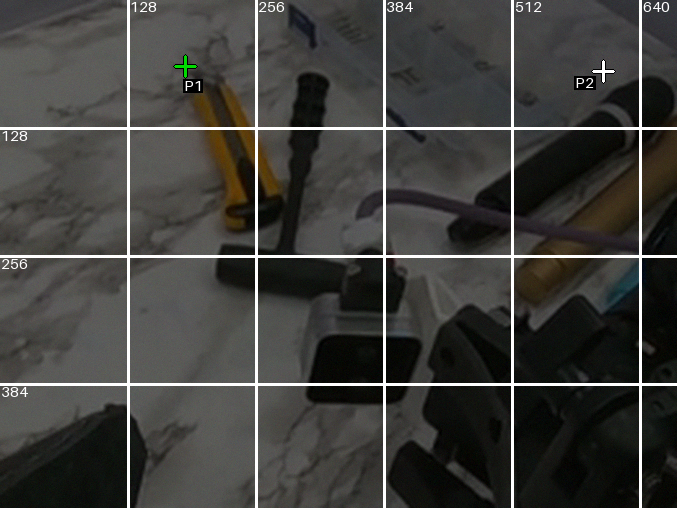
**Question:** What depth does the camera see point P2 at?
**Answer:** Approx. 81.3cm

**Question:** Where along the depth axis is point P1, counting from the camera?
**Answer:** Approx. 73.5cm

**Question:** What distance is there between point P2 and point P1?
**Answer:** Approx. 32.8cm

